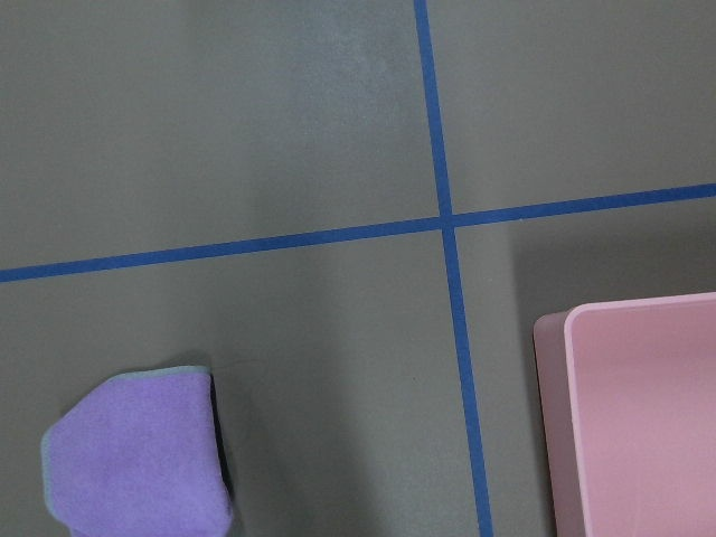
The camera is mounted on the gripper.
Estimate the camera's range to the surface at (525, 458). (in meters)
0.391 meters
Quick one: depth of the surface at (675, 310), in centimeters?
38.9 centimeters
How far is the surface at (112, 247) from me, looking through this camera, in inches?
16.6 inches
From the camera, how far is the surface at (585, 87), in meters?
0.409 meters
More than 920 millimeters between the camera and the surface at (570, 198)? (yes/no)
no
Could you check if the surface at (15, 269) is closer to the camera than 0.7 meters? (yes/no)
yes
